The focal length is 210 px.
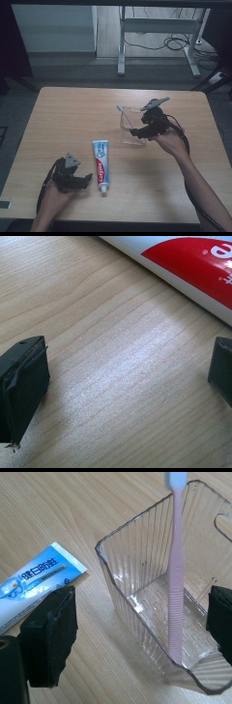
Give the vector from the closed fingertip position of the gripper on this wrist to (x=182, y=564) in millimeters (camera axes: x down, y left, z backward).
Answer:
(-24, -37, -45)

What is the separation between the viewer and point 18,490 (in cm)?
32.4

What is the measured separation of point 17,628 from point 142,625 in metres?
0.152

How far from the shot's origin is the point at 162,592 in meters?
0.234

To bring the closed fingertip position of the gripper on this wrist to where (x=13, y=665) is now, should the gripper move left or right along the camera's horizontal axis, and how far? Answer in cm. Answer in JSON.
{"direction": "left", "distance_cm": 4.2}

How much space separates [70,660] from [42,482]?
0.899ft

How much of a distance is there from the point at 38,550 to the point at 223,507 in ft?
0.714

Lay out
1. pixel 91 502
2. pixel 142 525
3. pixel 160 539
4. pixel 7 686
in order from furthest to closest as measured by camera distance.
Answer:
pixel 91 502
pixel 160 539
pixel 142 525
pixel 7 686

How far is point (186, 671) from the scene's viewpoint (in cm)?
10.5

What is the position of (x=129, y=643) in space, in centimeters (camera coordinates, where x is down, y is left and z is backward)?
(5.6, -1.4, -21.2)

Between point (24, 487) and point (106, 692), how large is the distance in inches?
12.30

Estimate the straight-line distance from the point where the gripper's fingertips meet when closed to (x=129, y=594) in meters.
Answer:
0.118

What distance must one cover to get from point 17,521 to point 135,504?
0.547ft

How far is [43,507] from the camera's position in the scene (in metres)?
0.305

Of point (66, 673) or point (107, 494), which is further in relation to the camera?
point (107, 494)

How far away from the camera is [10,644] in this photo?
6.8cm

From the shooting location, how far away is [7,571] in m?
0.261

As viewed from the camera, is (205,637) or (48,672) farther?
(205,637)

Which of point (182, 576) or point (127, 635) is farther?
point (127, 635)

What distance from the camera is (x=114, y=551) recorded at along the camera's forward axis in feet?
0.509

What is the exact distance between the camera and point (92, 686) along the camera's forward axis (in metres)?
0.198

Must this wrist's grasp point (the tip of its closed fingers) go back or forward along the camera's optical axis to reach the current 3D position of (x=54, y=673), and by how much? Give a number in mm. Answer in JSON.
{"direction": "back", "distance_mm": 38}

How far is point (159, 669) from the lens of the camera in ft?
0.636

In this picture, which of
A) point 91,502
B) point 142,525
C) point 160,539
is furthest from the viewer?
point 91,502

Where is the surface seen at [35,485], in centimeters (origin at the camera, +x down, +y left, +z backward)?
(-15.9, 12.4, -32.8)

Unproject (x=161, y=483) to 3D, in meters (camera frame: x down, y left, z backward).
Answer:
(-0.156, -0.069, -0.312)
